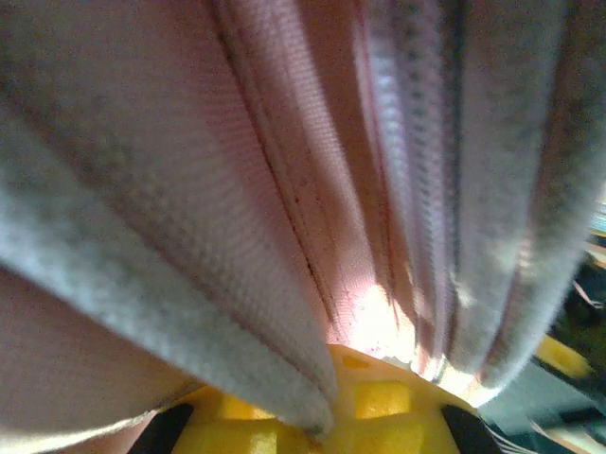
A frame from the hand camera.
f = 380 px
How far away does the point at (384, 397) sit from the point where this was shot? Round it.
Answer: 3 inches.
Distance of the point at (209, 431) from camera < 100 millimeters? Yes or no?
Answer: Yes.
